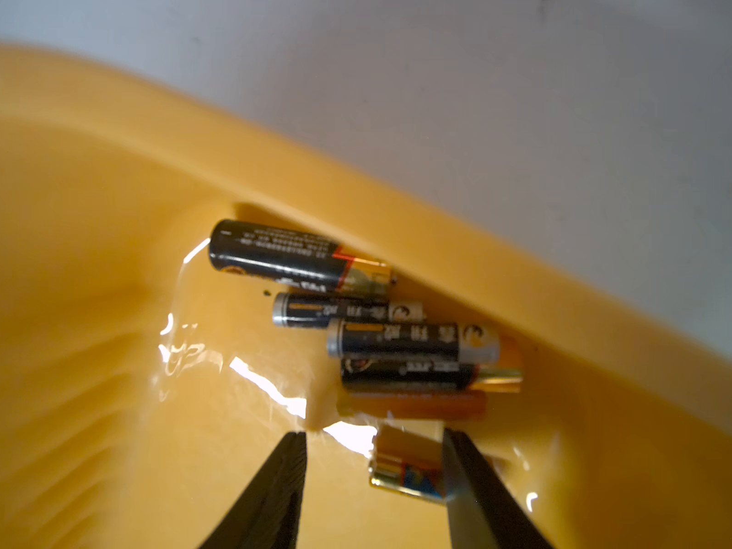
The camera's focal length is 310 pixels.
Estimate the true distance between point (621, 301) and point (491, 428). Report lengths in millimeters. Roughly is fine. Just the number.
52
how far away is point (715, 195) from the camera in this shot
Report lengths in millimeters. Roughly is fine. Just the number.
78
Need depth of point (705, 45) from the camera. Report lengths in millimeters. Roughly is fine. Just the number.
72
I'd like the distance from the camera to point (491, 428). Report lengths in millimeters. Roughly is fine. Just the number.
99
